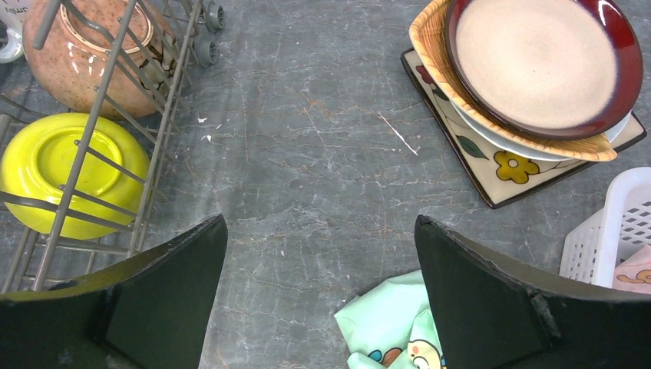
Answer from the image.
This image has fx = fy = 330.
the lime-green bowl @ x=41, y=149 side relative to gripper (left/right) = left
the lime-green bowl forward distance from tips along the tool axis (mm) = 96
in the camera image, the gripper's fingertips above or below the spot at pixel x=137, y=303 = above
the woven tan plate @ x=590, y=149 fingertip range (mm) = 304
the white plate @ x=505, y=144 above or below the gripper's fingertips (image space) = above
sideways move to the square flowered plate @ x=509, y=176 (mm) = 204 to the right
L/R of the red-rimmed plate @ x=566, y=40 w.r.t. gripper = right
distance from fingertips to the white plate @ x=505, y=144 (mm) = 263
